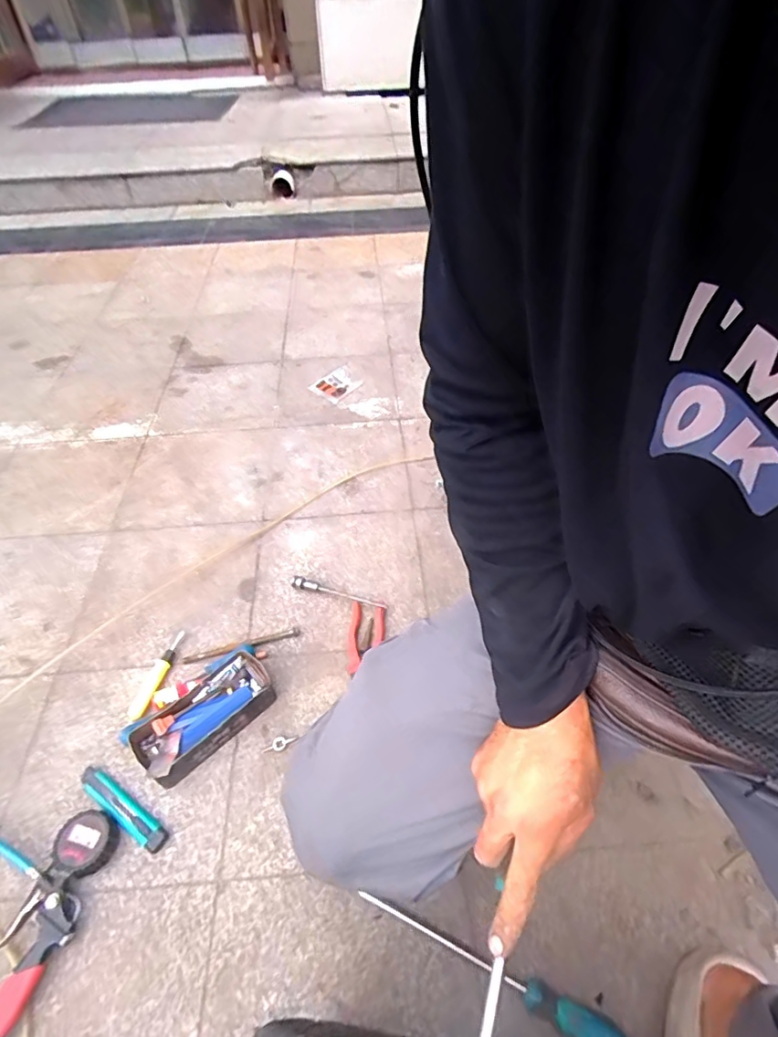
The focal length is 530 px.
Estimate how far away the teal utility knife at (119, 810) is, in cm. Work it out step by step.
Edges: (84, 771), (163, 846)
True span parallel to the image plane ≈ 14.4 cm
Span in the image = √((163 - 84)² + (846 - 771)²) = 109 px
Distance from the camera = focal length · true span / span in the image = 530 · 14.4 / 109 = 70.0 cm
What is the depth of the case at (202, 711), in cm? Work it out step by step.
Edges: (141, 766), (266, 669)
True span parallel to the image plane ≈ 23.0 cm
Span in the image = √((266 - 141)² + (766 - 669)²) = 158 px
Distance from the camera = focal length · true span / span in the image = 530 · 23.0 / 158 = 77.2 cm
